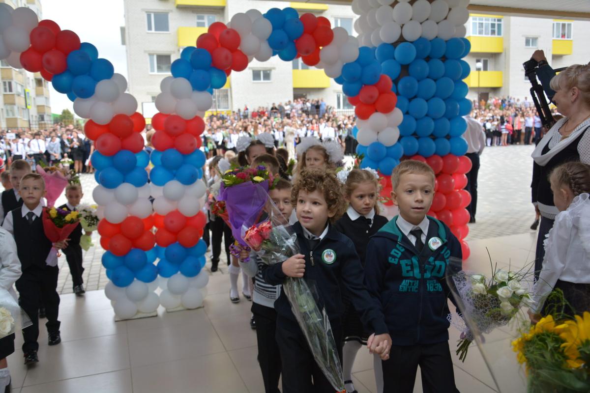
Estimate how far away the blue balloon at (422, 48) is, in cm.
582.0
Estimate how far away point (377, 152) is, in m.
5.754
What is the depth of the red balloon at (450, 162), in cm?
612.1
